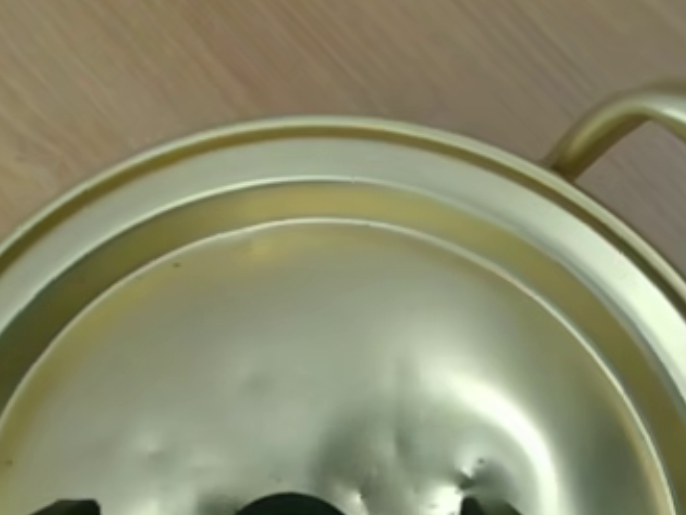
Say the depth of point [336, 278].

0.156 meters.

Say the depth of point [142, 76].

0.256 meters.

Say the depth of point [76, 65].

0.261 meters.

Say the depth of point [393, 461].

0.140 meters.

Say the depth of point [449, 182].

0.154 meters.

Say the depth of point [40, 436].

0.158 meters.

